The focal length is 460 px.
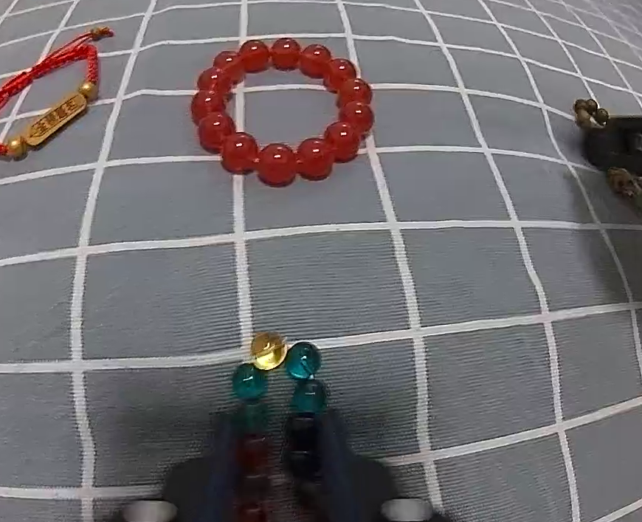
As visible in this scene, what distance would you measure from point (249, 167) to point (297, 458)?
0.308ft

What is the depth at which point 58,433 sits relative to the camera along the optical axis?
0.101 m

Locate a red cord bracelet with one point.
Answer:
[35,106]

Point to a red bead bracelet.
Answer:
[281,111]

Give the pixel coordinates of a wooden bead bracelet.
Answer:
(593, 115)

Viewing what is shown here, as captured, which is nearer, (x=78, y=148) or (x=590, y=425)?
(x=590, y=425)

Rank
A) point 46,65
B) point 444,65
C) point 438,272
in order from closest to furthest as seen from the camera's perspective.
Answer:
1. point 438,272
2. point 46,65
3. point 444,65

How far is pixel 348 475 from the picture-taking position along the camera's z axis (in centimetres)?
8.4

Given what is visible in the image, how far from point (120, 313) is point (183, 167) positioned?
5.6 cm

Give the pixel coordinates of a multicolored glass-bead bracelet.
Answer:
[275,420]

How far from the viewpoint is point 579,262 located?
15.6 centimetres

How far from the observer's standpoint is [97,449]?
4.00 inches

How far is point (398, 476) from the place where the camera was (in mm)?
112

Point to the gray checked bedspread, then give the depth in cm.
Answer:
(464,294), 14.0 cm

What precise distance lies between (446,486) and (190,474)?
0.072 m

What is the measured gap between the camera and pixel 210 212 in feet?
0.465

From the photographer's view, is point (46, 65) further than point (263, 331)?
Yes

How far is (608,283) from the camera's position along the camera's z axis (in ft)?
0.505

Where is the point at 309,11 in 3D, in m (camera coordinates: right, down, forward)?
(-0.003, -0.129, 0.210)

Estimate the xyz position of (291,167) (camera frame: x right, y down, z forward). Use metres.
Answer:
(-0.009, -0.031, 0.151)

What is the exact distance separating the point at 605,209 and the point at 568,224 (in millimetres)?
29

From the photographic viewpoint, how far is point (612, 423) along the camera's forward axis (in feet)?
0.423
